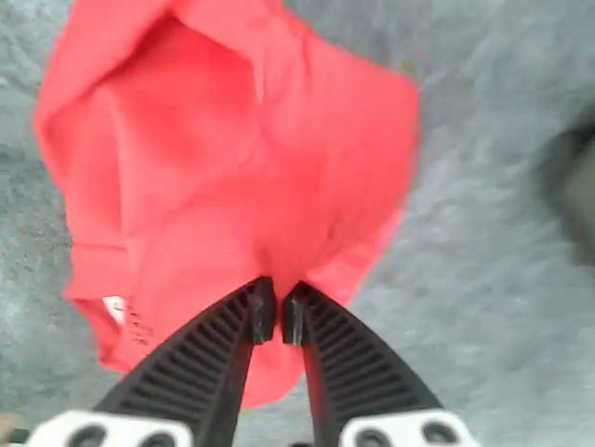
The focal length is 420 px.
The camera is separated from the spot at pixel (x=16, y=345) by 0.241 m.
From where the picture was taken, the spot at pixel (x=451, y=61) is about 0.186 m away.
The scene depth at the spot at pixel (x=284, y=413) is 0.243 m.
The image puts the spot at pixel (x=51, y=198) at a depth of 0.214 m.
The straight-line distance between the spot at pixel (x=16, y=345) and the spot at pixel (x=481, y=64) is 0.286 m.
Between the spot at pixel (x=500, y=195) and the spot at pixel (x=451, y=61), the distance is 0.067 m.
